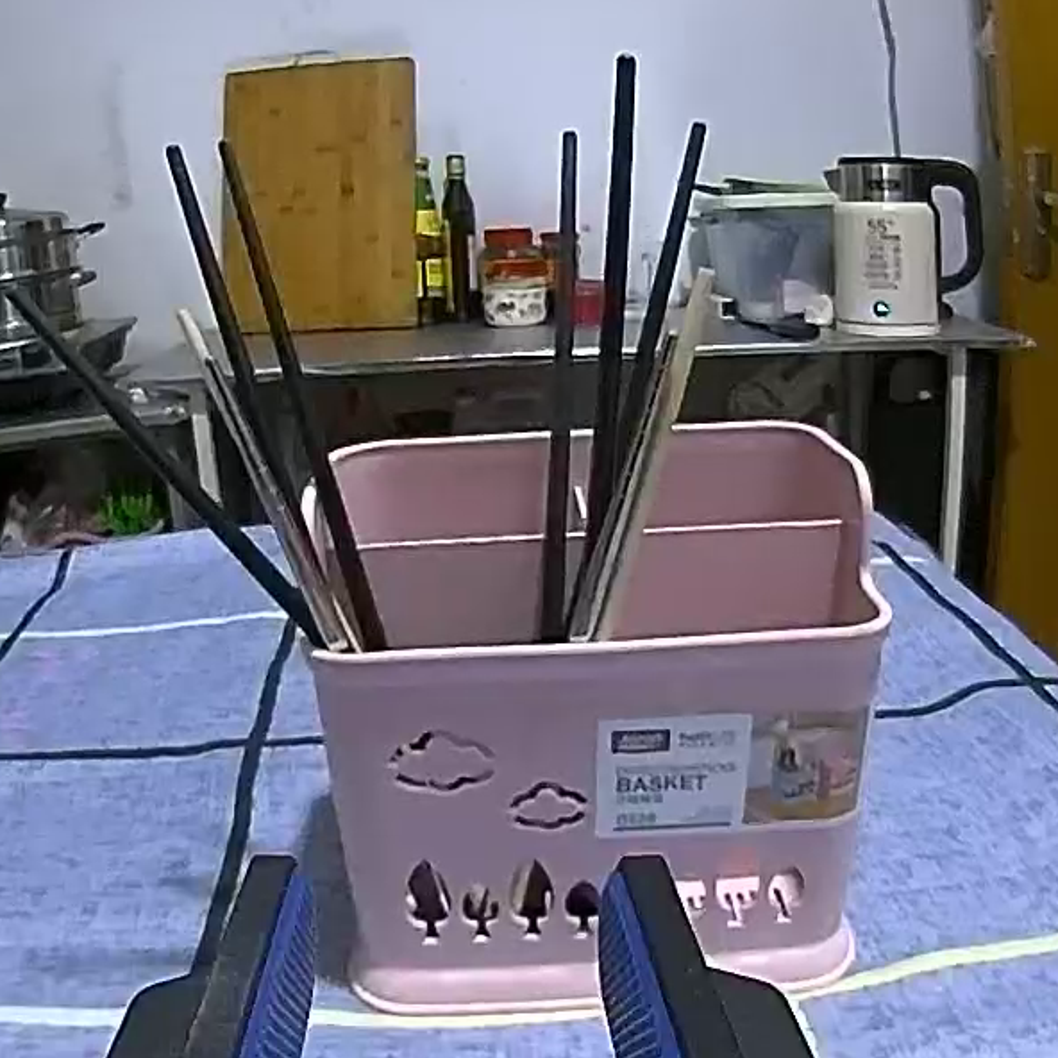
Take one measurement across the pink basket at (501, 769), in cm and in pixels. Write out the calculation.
Real span ≈ 13.4 cm
Opposite edges: (326, 732), (870, 700)
Span in the image = √((870 − 326)² + (732 − 700)²) = 545 px
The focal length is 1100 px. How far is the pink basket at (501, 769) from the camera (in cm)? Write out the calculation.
Distance from the camera = focal length × real span / span in the image = 1100 × 13.4 / 545 = 27.0 cm
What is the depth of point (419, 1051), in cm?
27.6
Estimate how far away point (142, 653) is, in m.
0.543
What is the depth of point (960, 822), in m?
0.345
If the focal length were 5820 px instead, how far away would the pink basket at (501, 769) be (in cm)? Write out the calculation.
Distance from the camera = focal length × real span / span in the image = 5820 × 13.4 / 545 = 143.1 cm
